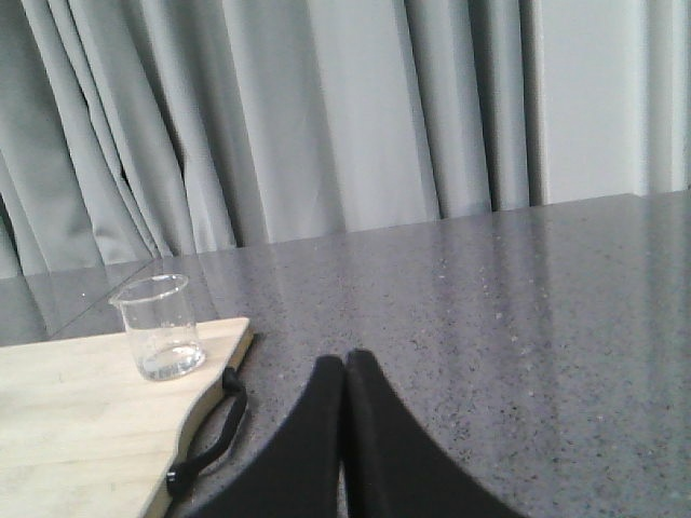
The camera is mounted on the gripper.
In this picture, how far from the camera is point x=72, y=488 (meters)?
0.262
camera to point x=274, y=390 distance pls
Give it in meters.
0.360
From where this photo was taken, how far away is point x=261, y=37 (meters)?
0.685
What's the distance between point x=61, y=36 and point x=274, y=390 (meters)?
0.592
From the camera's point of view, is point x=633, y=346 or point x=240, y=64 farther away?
point x=240, y=64
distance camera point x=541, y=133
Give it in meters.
0.719
